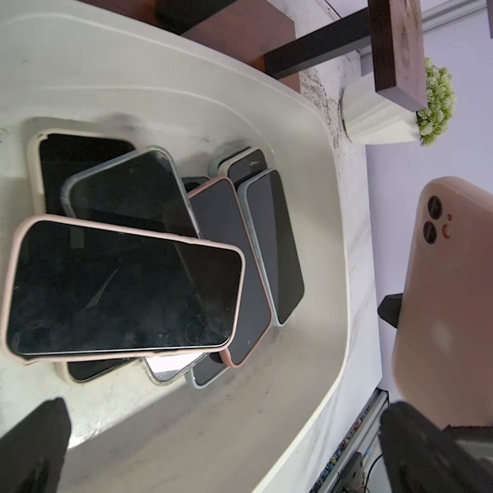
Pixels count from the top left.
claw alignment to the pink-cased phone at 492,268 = Right by 11.5 cm, up by 1.2 cm
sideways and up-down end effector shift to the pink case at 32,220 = Left by 10.8 cm, up by 1.5 cm
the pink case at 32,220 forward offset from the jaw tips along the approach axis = 10.0 cm
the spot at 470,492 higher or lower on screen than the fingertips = Lower
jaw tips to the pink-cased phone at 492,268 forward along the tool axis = 5.8 cm
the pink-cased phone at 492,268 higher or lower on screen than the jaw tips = Higher
